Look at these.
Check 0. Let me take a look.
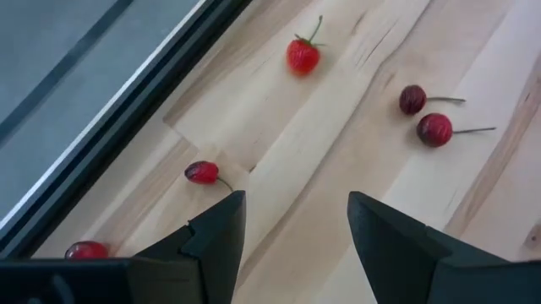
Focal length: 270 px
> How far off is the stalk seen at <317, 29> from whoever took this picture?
22.3 centimetres
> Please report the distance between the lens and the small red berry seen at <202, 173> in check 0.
19.5 centimetres
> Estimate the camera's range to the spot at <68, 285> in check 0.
3.5 centimetres
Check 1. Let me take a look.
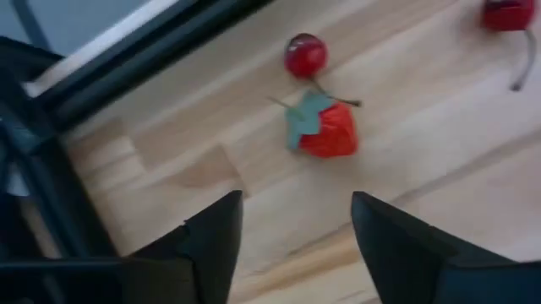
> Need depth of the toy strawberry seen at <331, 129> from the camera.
13.2 centimetres
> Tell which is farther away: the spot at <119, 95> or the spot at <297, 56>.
The spot at <119, 95>
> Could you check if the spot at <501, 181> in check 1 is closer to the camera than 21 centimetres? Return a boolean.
True
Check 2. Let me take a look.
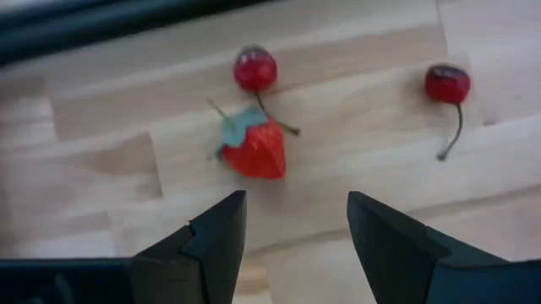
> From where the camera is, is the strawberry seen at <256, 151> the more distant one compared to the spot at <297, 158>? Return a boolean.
False
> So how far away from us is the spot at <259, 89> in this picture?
14.7 centimetres
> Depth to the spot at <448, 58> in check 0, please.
21.5 centimetres
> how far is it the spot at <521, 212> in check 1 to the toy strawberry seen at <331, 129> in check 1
11.8 centimetres
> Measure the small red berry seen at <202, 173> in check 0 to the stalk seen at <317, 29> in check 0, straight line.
14.7 centimetres
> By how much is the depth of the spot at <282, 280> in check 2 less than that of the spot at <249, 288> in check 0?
3.5 centimetres
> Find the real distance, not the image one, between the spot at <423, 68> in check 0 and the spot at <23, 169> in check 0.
154.8 centimetres
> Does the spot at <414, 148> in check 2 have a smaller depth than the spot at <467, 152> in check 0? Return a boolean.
True
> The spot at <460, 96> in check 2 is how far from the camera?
13.8 centimetres
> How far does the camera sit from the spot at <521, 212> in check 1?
14.8 centimetres
